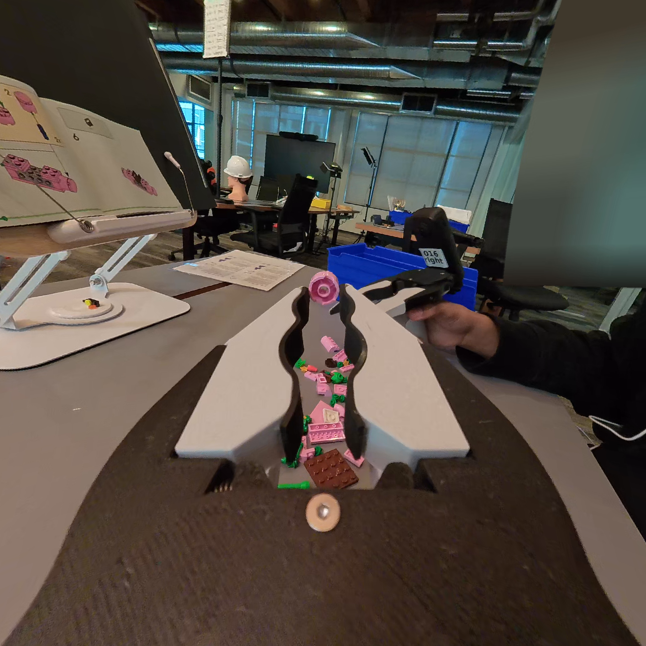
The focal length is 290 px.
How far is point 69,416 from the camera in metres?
0.24

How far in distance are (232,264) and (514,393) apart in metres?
0.64

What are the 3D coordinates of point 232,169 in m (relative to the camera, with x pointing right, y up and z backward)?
(-0.848, 1.460, -2.686)

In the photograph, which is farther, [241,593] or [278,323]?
[278,323]

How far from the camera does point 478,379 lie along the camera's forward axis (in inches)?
16.30

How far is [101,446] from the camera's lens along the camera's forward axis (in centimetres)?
22.1

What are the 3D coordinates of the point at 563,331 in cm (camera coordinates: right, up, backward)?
(34.9, -1.1, -41.1)

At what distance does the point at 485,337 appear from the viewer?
0.40 m

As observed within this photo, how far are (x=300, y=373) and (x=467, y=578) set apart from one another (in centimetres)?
31.0

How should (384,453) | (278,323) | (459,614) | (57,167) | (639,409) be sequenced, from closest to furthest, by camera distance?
(459,614)
(384,453)
(278,323)
(57,167)
(639,409)

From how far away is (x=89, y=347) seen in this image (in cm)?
32.7

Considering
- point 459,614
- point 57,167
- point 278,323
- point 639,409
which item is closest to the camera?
point 459,614

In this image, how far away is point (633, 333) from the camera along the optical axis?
35.0cm

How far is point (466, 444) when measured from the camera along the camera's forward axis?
0.215ft

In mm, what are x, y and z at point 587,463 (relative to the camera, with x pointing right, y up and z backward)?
(264, -139, -285)

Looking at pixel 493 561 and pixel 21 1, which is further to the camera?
pixel 21 1

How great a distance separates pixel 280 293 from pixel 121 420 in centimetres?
38.2

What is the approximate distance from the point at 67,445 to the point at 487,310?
2.78 meters

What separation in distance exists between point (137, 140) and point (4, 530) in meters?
0.39

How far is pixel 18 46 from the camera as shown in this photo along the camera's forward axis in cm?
23.6

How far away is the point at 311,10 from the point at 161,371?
18.871 ft

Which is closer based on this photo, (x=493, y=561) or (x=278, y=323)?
(x=493, y=561)

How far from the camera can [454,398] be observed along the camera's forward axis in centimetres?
7.6
